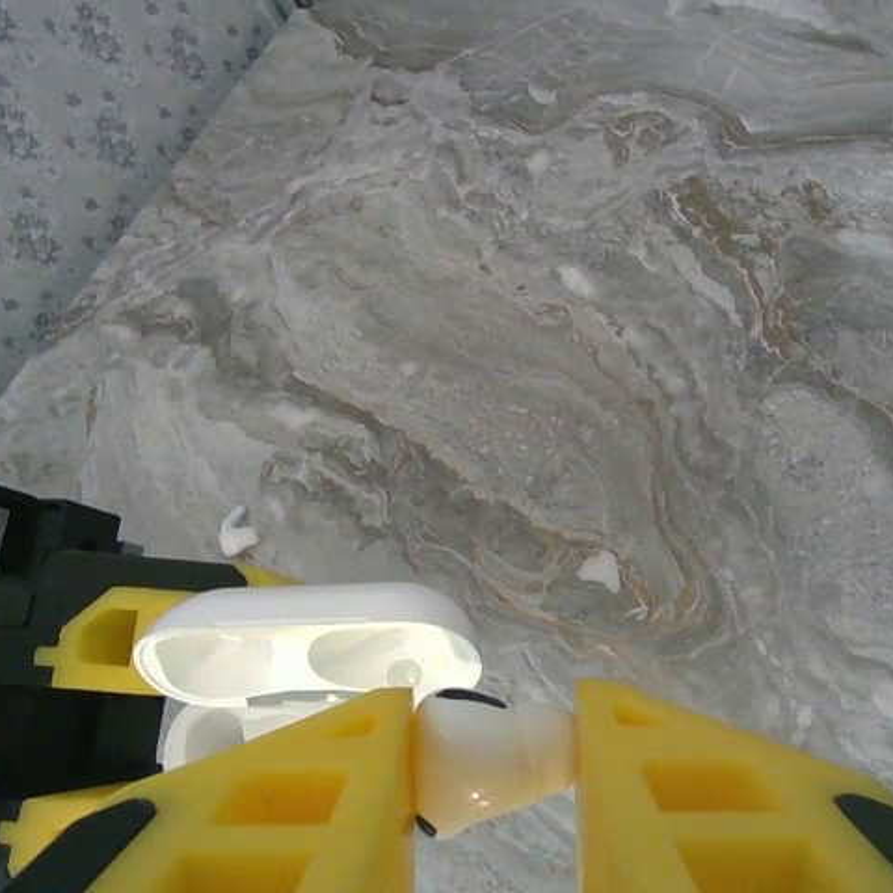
**wondering how long the lid seen at (257, 646) is
Measure in centimeters.**
About 5.6 cm.

**I want to know how far the lid seen at (257, 646) is from the camera. Measure in centimeters.**
About 11.9 cm.

**Camera-to-earbud range? Measure in centimeters.**
About 8.5 cm.

